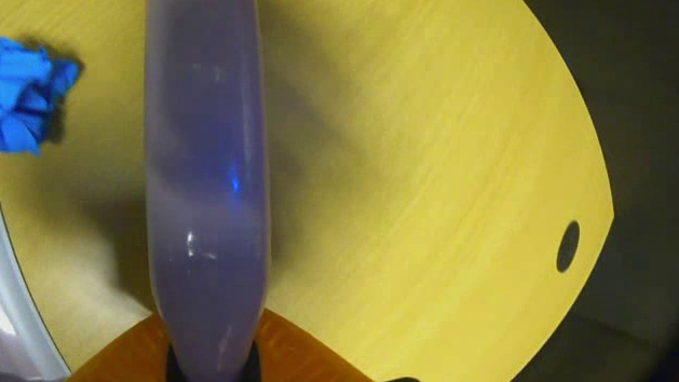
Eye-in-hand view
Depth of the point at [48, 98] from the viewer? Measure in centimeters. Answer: That's 9.0 centimetres.
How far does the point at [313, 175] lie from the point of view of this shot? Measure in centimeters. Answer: Maybe 13.6 centimetres.
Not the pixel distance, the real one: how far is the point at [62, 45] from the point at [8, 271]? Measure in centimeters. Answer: Around 11.3 centimetres, point to point.
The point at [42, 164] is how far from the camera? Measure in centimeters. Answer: 9.4 centimetres.
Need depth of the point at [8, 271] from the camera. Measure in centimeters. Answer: Roughly 8.9 centimetres.
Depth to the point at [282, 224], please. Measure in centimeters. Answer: I'd say 13.2 centimetres.
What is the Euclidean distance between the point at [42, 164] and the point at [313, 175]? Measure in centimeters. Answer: Looks like 10.8 centimetres.
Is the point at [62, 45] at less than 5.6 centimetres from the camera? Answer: nope
